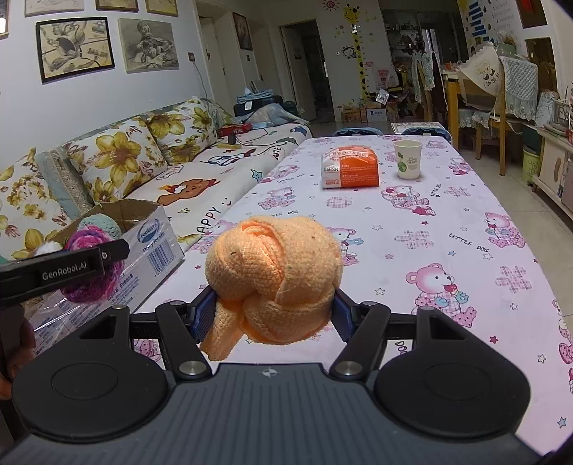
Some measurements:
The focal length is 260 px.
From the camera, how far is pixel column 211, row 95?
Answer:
2.03m
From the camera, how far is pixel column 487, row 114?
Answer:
1.28m
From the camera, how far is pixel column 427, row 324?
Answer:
0.07m
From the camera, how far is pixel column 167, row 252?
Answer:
0.27m
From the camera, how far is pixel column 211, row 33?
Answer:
2.25m
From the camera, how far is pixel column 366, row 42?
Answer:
2.87m
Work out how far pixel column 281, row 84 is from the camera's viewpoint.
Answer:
3.30m
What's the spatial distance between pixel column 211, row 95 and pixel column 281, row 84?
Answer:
1.67m
